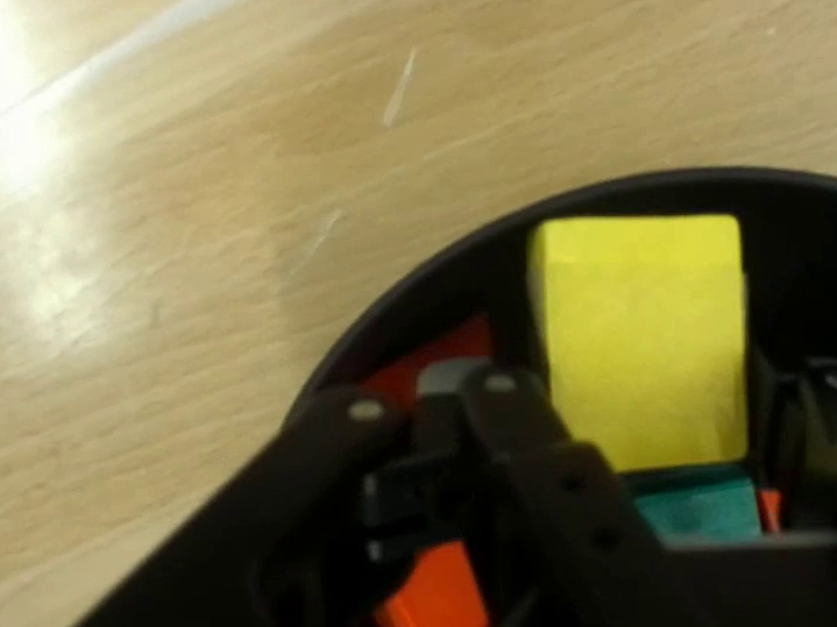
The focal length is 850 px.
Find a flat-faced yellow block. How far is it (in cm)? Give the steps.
Location: (646, 343)
Opposite edges: (542, 347), (746, 340)
Size in the image = √((746 - 542)² + (347 - 340)²) = 204 px
Actual size ≈ 3.6 cm
Depth = focal length × actual size / size in the image = 850 × 3.6 / 204 = 15.0 cm
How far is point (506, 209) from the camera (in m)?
0.207
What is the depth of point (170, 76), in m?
0.203
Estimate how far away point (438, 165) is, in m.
0.205
